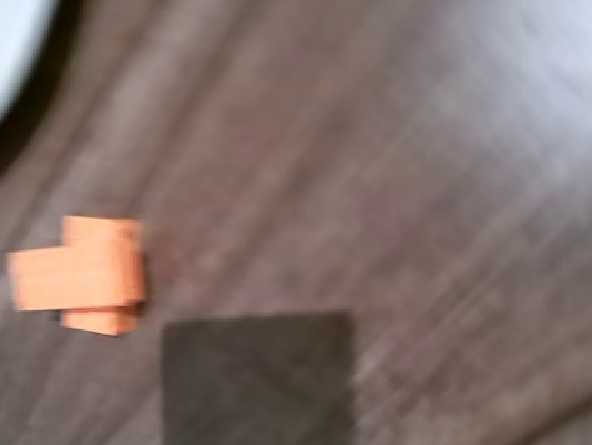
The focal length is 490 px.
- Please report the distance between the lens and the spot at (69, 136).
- About 6.2 in.
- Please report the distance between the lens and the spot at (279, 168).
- About 5.4 in.
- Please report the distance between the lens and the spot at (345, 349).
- About 5.1 in.
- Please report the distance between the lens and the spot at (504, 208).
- About 4.8 in.
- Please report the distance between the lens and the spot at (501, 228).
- About 4.8 in.
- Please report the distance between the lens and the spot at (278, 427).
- About 5.2 in.
